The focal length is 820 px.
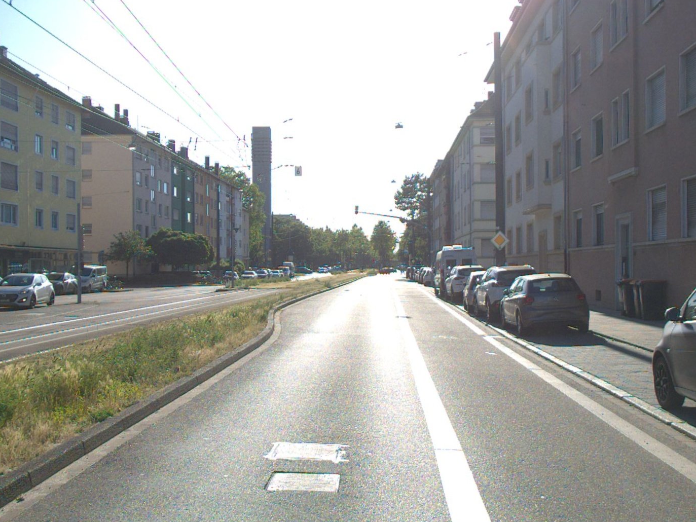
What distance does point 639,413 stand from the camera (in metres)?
9.38

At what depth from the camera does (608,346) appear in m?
16.7

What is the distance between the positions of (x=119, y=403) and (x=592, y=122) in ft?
85.3

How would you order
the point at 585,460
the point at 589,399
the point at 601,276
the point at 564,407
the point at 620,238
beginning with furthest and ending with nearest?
1. the point at 601,276
2. the point at 620,238
3. the point at 589,399
4. the point at 564,407
5. the point at 585,460

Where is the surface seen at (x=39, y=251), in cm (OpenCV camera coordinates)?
(-2376, -74, 6274)

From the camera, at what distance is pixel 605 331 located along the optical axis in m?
19.3

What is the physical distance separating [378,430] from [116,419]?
248 centimetres

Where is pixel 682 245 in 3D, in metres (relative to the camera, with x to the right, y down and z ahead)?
(8.75, -0.40, 21.57)

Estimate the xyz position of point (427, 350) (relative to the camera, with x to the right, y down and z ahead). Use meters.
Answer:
(1.55, 1.68, 16.10)

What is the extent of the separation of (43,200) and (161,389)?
60.0m

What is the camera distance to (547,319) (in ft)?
65.5

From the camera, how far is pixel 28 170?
204ft

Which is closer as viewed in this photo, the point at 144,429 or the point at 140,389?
the point at 144,429

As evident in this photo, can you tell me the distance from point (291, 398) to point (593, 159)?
23.5m

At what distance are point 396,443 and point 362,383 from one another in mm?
3880

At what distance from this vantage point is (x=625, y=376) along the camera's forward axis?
1217 cm

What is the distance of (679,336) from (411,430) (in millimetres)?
3385

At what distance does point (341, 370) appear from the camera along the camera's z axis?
41.1ft

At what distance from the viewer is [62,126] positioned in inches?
2709

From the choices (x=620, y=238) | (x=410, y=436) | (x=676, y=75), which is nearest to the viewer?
(x=410, y=436)

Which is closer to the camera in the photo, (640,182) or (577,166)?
(640,182)

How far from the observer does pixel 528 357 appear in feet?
50.6

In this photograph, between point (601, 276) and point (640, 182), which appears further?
point (601, 276)
